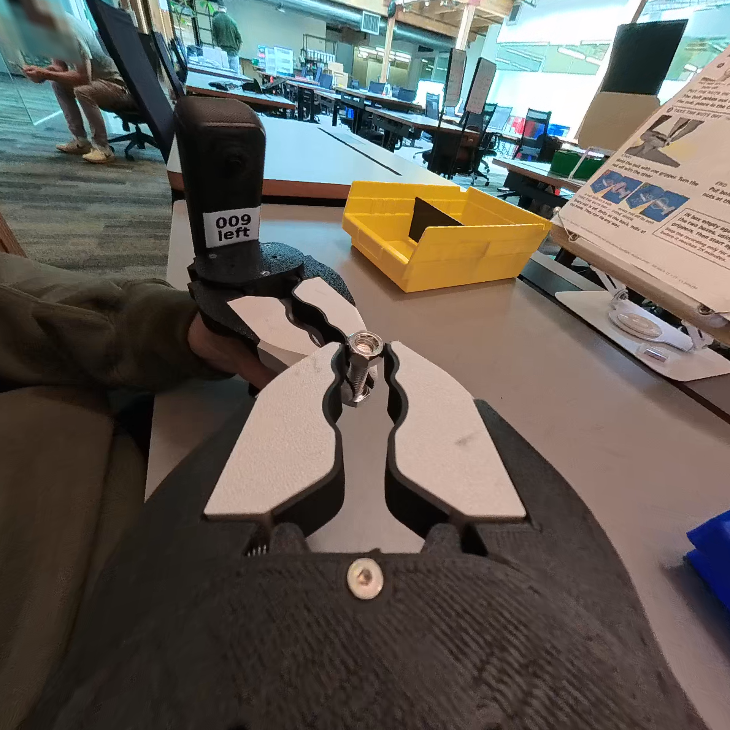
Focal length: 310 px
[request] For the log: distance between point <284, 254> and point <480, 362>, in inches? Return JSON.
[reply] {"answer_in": 10.1}
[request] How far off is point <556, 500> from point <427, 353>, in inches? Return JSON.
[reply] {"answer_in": 12.0}
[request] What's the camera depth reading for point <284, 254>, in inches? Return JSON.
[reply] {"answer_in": 8.8}
